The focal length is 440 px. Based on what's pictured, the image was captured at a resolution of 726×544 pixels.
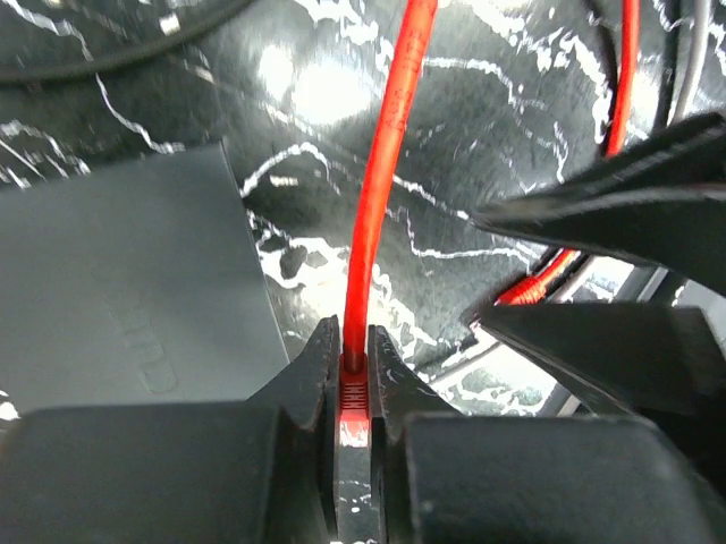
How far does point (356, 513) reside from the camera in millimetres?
263

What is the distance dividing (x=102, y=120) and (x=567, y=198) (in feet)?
0.522

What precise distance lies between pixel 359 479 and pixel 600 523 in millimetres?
246

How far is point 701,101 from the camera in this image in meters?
0.223

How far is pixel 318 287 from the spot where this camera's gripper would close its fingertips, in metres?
0.058

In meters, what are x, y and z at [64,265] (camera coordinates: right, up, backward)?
(-0.100, 0.003, -0.146)

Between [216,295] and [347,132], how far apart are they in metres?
0.084

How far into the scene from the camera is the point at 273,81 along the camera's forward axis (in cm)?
16.6

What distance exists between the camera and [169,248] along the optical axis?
0.154 m

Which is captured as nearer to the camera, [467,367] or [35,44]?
[35,44]

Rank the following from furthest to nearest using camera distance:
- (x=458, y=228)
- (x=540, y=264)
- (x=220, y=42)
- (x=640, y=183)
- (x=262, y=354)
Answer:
1. (x=540, y=264)
2. (x=458, y=228)
3. (x=262, y=354)
4. (x=220, y=42)
5. (x=640, y=183)

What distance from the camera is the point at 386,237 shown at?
203 mm

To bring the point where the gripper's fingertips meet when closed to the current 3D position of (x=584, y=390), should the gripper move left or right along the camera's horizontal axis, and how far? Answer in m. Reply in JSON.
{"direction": "right", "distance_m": 0.070}

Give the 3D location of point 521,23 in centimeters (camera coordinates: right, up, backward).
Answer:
(6.6, 10.6, -18.4)

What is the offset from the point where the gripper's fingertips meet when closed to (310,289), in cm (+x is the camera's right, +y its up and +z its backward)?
(-2.3, 1.3, -5.2)

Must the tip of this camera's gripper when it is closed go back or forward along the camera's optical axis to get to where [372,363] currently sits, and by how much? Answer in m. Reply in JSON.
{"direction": "back", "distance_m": 0.044}

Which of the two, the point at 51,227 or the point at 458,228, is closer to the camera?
the point at 51,227

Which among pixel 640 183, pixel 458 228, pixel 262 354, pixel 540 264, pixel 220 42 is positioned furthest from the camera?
pixel 540 264

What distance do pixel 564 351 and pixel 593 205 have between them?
0.056 meters

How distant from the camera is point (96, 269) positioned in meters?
0.149

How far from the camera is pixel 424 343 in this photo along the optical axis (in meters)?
0.231

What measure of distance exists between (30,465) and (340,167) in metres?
0.166

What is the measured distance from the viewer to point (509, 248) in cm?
22.4

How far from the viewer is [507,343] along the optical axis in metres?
0.170

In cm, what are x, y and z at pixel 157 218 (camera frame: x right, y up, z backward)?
(-7.0, 2.0, -14.9)

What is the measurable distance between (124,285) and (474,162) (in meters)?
0.153

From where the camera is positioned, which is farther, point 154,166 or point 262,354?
point 262,354
